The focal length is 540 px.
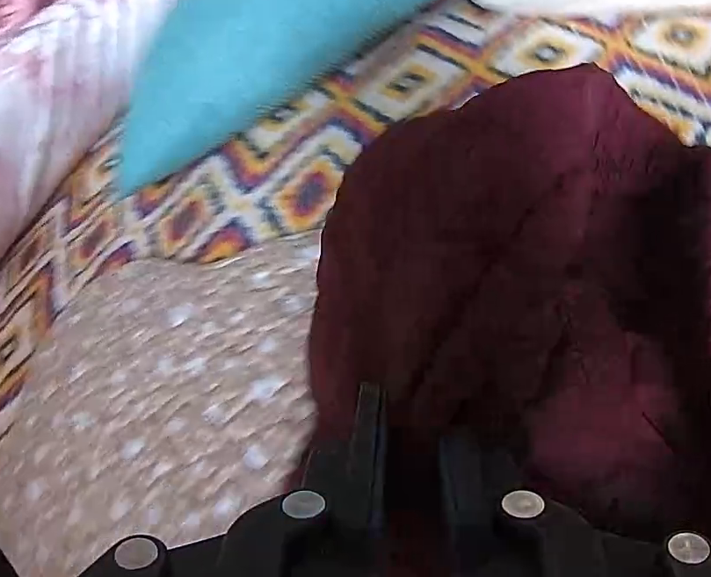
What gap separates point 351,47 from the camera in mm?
444

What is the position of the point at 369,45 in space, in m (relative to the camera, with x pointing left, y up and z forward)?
(-0.011, 0.248, 0.513)

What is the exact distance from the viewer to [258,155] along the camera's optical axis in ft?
1.50

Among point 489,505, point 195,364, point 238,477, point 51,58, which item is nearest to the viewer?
point 489,505

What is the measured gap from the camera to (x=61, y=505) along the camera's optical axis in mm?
294

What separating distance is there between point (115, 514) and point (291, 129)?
34.2 cm

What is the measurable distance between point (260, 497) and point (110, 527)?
0.352 feet

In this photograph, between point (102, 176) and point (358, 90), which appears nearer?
point (358, 90)

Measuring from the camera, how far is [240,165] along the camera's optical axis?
1.507 feet

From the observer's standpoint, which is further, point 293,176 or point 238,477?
point 293,176

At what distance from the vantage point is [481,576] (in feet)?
0.23

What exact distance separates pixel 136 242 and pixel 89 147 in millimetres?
275

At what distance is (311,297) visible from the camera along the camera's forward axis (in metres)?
0.32

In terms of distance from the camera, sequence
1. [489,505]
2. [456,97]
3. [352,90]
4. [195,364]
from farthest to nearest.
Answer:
1. [352,90]
2. [456,97]
3. [195,364]
4. [489,505]

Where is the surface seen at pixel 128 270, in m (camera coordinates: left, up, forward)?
(0.185, 0.012, 0.414)

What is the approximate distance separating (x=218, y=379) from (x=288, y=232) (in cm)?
11.9

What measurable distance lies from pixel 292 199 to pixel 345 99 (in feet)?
0.41

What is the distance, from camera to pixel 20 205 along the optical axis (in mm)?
537

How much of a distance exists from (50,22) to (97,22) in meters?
0.07

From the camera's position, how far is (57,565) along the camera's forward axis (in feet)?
0.88

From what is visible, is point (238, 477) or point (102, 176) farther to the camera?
point (102, 176)

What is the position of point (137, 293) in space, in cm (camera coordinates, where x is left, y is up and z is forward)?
(16.6, -0.5, 38.8)

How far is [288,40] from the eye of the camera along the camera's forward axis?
1.351ft
